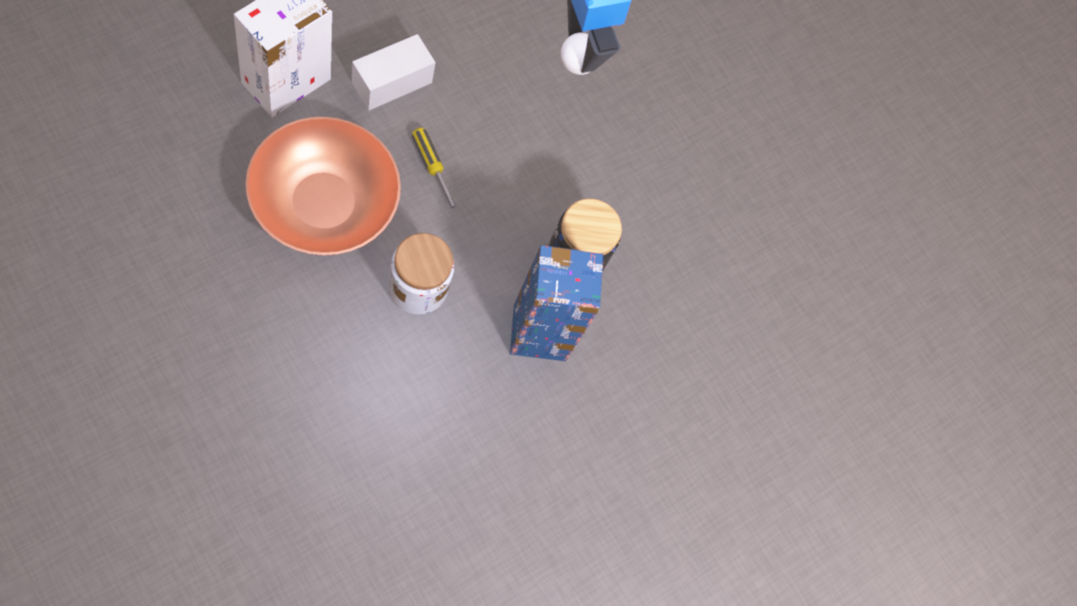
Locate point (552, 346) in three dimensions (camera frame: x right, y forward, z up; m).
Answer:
(0.017, 1.447, -0.053)

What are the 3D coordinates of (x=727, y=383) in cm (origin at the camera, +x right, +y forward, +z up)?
(24.2, 152.7, -10.3)

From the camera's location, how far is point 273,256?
58.27 inches

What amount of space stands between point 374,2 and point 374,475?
2.145 ft

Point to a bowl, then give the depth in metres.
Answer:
[323, 185], 1.520 metres

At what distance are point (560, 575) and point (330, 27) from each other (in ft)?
2.358

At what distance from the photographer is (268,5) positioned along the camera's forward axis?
1.418 meters

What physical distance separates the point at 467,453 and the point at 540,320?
19.7 cm

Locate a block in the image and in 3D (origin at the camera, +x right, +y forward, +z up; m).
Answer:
(393, 71), at (-0.188, 1.540, 0.298)

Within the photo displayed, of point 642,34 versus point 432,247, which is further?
point 642,34

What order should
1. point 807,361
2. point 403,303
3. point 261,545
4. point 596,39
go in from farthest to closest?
point 807,361 > point 403,303 > point 261,545 > point 596,39

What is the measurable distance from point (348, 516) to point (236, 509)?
12.8 centimetres

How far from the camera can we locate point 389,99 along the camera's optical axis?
5.175 feet

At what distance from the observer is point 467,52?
162.9 centimetres

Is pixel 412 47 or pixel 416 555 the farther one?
pixel 412 47

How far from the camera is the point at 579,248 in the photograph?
56.04 inches

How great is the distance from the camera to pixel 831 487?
1.502 metres

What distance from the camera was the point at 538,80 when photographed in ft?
5.359

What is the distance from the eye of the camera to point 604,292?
5.056 ft
